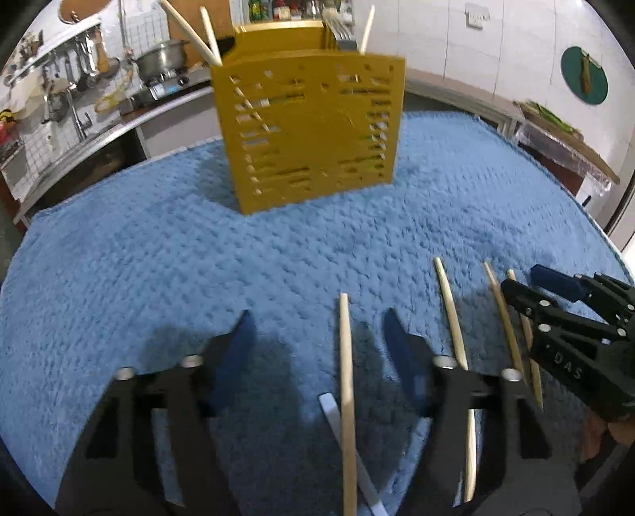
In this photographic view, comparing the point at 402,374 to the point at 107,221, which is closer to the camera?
the point at 402,374

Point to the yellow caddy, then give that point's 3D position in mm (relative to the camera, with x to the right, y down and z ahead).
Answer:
[310,131], at (-5, -93, 171)

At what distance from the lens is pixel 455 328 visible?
0.429 feet

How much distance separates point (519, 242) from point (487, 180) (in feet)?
0.373

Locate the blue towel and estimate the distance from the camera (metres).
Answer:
(158, 258), 0.176 metres

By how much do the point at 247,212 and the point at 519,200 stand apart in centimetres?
32.2

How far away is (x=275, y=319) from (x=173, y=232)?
132 millimetres

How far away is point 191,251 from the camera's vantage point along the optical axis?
18.0cm

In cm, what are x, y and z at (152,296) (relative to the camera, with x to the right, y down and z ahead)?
(-12.3, 3.2, 15.1)

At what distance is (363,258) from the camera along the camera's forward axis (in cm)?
17.3

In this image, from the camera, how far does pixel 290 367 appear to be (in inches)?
4.88

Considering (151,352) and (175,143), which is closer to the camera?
(151,352)

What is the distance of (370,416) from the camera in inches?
4.10

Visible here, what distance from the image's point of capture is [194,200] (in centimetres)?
22.5

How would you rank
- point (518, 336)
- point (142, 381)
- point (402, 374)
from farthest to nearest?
point (518, 336), point (402, 374), point (142, 381)

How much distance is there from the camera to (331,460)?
3.51 inches

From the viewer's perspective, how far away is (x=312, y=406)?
0.109m

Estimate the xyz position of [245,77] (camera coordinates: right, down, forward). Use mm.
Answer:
(-47, -115, 125)

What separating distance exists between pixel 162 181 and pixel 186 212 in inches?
3.82

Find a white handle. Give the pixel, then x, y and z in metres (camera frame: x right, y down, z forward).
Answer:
(337, 425), at (0.010, 0.086, 0.100)
